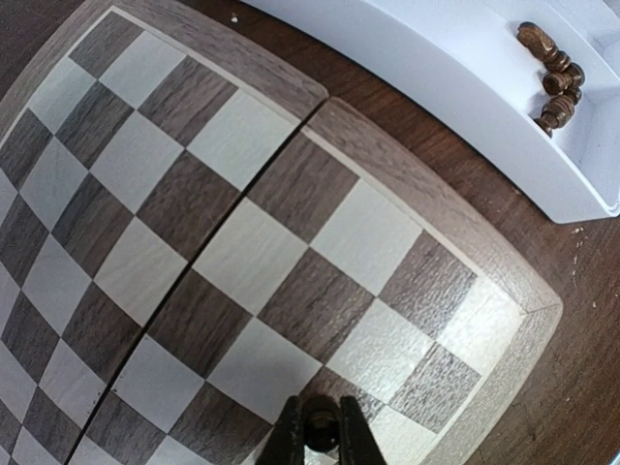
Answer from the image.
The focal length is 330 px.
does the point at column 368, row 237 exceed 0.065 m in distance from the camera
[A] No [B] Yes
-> [B]
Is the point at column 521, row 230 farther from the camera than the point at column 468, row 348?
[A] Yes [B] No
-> [A]
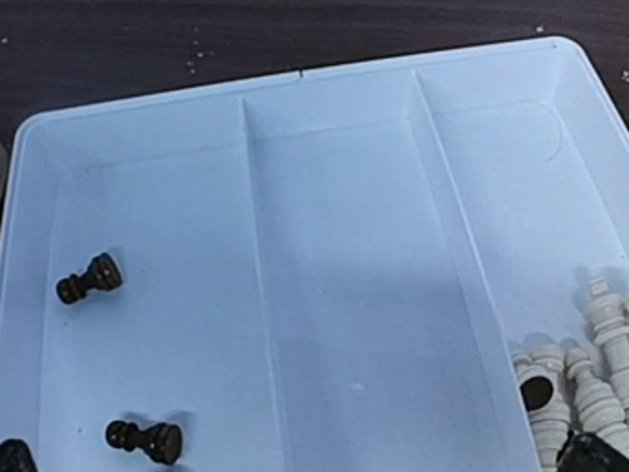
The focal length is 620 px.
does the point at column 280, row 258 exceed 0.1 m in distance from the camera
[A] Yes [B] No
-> [A]
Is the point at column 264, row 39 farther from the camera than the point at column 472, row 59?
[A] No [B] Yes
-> [B]
